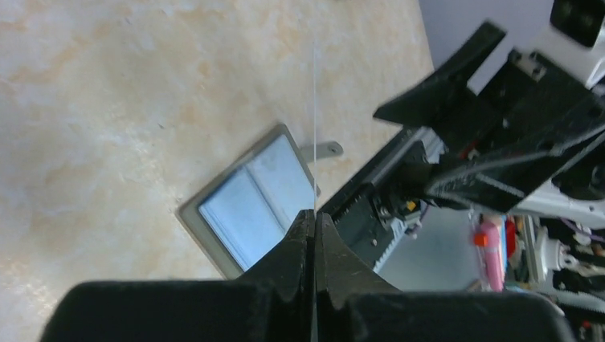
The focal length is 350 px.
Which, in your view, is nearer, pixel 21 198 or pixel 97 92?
pixel 21 198

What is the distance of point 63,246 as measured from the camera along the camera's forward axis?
0.831 feet

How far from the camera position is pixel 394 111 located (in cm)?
28.9

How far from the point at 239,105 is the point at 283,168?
83 mm

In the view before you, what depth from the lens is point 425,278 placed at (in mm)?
666

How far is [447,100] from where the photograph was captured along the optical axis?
299 millimetres

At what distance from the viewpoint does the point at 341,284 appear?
0.07m

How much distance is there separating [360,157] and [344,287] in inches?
18.03

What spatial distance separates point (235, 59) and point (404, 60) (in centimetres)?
37.5

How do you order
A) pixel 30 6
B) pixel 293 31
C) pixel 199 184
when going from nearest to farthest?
pixel 30 6 → pixel 199 184 → pixel 293 31

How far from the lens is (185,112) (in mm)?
323

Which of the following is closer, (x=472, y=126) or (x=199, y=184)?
(x=472, y=126)

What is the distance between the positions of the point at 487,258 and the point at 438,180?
0.81 m

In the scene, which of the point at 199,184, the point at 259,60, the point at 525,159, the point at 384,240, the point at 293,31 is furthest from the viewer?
the point at 384,240

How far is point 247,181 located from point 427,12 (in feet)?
1.86

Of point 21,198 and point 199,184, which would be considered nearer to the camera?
point 21,198

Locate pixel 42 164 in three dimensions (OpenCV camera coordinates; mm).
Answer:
(-182, -5, 246)

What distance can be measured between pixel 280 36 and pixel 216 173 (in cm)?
18.2

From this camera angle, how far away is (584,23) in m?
0.23

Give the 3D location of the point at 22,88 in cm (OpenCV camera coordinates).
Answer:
(-18.9, -5.6, 23.9)

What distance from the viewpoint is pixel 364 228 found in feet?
1.70

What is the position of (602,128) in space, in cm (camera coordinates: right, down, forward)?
(18.9, -2.7, 21.0)

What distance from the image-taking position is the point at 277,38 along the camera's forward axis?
40.6cm
